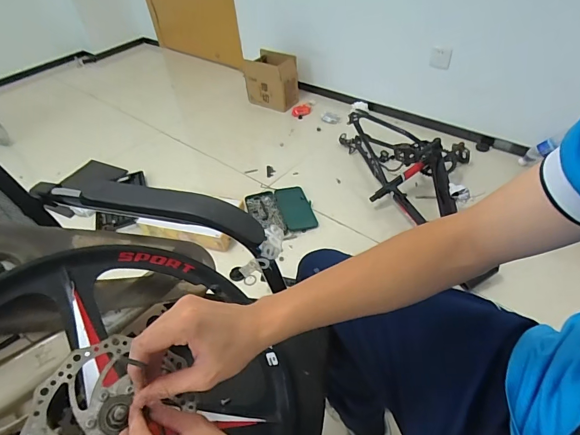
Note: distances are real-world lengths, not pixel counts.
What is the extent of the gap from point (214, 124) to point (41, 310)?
1615 millimetres

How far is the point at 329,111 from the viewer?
6.335 feet

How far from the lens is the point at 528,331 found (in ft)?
1.618

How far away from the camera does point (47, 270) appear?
17.32 inches

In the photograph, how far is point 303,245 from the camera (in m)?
1.330

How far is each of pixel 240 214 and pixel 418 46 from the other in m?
1.393

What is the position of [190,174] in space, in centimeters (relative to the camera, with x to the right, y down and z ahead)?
(-45.1, -19.6, 165.4)

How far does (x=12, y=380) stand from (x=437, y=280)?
0.479 meters

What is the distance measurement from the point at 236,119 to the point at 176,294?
5.101 feet

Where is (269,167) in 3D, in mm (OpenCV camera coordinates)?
(-92, -226, 1644)

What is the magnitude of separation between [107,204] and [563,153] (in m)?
0.538

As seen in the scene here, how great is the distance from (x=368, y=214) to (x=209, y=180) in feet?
2.304

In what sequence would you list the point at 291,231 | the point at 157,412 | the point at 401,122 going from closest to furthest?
1. the point at 157,412
2. the point at 291,231
3. the point at 401,122

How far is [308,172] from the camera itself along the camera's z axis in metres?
1.594

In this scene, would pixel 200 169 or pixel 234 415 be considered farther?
pixel 200 169

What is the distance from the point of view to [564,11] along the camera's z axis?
4.748 ft

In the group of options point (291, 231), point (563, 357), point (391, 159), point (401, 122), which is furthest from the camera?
point (401, 122)

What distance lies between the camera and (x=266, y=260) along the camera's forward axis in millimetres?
547

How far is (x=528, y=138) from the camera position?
208.4cm

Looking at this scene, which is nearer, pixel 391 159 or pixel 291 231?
pixel 291 231

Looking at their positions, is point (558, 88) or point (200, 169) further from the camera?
point (558, 88)

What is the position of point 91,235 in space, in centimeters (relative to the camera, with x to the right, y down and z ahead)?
(-28.8, 2.6, 53.0)

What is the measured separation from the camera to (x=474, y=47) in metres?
1.585
